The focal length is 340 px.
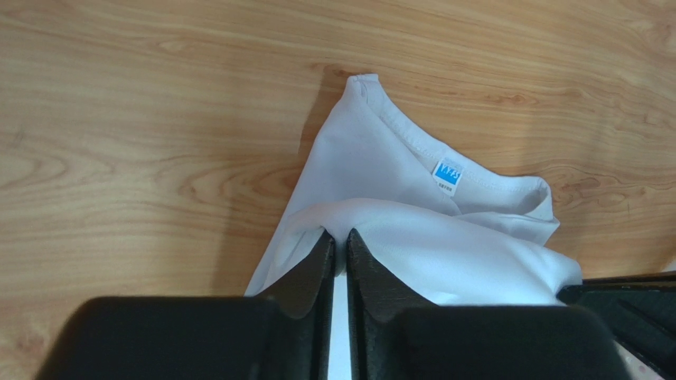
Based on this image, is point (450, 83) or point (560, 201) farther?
point (560, 201)

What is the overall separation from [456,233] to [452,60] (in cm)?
11.3

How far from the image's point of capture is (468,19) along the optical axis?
22.1 cm

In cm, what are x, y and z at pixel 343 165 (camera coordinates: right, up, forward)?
(0.0, 1.6, 20.5)

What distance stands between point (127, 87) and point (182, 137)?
0.032 m

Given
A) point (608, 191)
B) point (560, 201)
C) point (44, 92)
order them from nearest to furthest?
point (44, 92) < point (560, 201) < point (608, 191)

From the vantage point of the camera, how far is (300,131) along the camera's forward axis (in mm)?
199

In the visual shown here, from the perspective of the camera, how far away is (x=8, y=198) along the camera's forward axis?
15.4 centimetres

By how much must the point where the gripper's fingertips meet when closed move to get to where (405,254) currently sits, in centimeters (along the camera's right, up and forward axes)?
(3.5, -1.5, 3.8)

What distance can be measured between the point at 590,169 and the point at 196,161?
0.336m

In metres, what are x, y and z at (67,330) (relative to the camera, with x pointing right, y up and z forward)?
(-0.026, -0.013, 0.032)

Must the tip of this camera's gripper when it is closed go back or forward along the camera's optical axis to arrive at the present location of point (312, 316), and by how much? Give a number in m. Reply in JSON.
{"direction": "back", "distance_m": 0.085}

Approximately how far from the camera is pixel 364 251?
114 mm

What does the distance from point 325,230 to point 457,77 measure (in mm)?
153

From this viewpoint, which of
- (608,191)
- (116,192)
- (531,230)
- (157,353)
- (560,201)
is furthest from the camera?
(608,191)

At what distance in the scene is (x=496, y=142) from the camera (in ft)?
0.855

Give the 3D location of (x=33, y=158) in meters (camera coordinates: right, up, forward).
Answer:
(-0.140, 0.016, 0.153)

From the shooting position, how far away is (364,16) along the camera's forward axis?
0.194 meters

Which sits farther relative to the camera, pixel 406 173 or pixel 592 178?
pixel 592 178

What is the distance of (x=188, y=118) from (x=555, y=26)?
0.263m

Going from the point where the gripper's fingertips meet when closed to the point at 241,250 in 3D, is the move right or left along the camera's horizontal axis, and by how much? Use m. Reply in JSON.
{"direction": "left", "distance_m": 0.060}

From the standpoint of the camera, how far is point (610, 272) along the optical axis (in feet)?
1.253

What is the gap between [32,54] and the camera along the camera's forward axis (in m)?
0.144

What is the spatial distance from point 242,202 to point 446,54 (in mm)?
160

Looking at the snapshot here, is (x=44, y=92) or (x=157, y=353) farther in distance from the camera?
(x=44, y=92)

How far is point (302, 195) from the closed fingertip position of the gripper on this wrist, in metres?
0.058

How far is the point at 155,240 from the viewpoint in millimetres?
184
